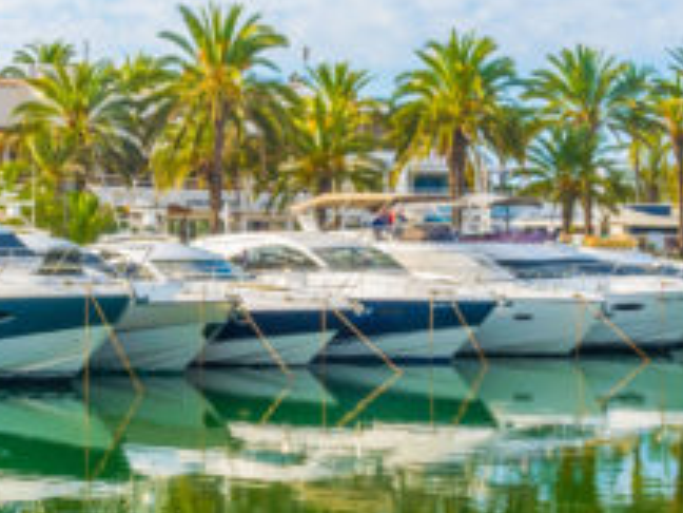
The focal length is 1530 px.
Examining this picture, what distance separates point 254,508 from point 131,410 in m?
9.77

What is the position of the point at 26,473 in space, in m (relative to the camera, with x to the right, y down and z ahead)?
(-4.19, 2.88, 20.41)

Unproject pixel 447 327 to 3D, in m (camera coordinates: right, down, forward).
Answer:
(2.40, 1.61, 34.78)

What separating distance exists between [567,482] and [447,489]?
5.54ft

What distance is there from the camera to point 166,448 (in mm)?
22813

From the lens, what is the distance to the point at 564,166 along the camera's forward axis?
228 feet

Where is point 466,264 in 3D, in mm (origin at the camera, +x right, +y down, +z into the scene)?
(3040, 187, 37334)

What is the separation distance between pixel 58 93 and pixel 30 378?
2660cm

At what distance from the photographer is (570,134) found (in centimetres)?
6843

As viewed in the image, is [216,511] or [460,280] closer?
[216,511]

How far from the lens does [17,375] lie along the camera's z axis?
29.1 m

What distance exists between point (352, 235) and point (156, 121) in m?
17.4

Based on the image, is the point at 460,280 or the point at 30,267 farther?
the point at 460,280

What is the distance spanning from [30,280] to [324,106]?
106 feet

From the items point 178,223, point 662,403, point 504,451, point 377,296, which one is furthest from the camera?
point 178,223

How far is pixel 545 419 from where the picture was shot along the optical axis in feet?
87.2

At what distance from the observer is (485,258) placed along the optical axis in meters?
38.1

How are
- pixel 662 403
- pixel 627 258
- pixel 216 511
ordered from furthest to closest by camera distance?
pixel 627 258, pixel 662 403, pixel 216 511

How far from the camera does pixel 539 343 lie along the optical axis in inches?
1490

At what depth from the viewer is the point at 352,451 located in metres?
22.5

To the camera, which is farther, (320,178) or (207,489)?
(320,178)

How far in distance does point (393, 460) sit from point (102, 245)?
16.9 meters

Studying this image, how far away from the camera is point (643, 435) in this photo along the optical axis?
24405 mm
